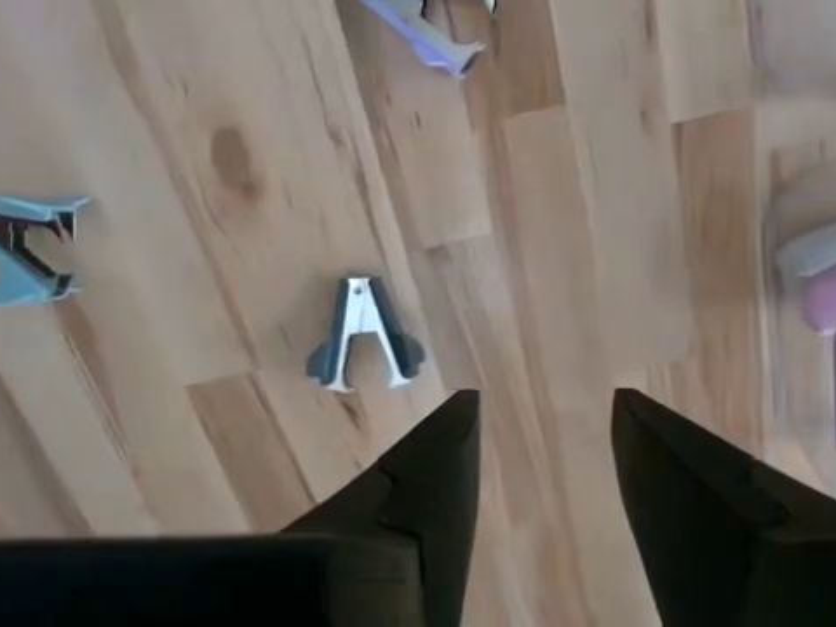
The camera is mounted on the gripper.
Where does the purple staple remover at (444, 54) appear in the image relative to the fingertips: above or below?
Above.
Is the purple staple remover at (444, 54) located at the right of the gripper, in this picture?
No.
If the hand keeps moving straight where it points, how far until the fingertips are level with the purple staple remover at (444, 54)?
0.149 metres.
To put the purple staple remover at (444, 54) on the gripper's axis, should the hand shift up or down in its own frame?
Up.
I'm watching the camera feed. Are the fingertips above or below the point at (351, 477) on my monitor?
Above.
